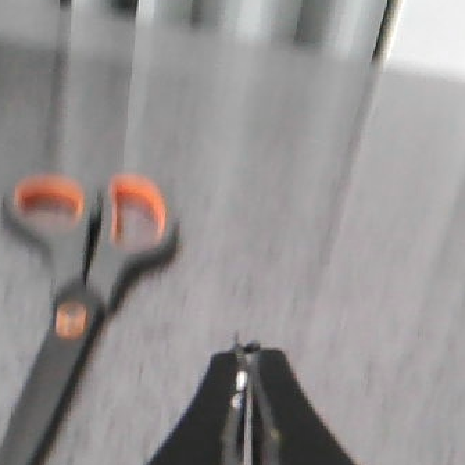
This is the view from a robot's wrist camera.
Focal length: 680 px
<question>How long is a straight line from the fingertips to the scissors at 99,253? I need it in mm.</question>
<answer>Approximately 181mm</answer>
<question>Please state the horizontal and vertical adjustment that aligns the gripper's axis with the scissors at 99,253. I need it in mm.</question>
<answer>Left 63mm / down 44mm</answer>
